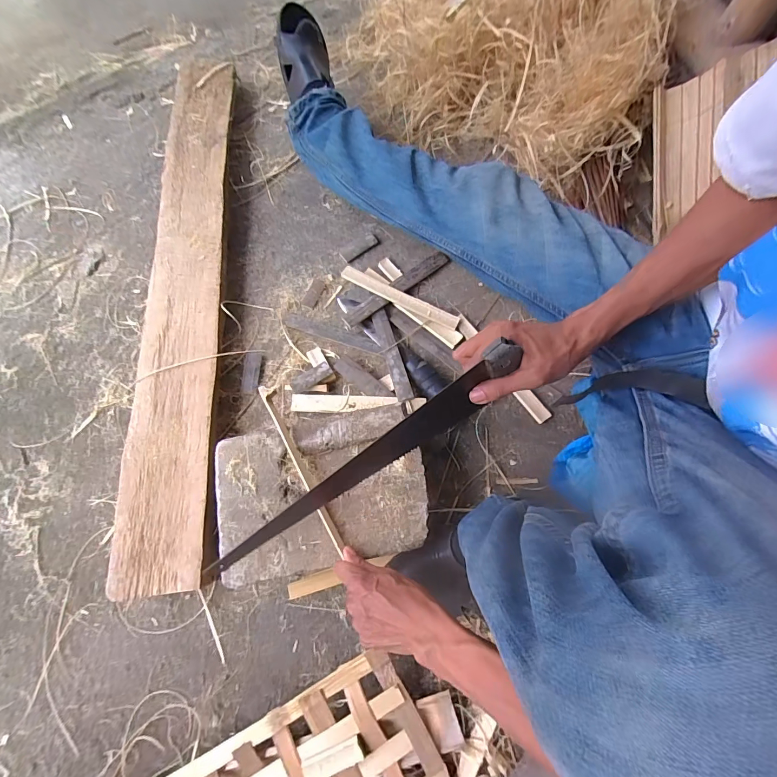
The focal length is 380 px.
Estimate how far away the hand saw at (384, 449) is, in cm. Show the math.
Opposite edges: (203, 581), (513, 340)
Actual span ≈ 41.1 cm
Span in pixels = √((513 - 203)² + (581 - 340)²) = 393 px
Distance = focal length · actual span / span in pixels = 380 · 41.1 / 393 = 39.7 cm
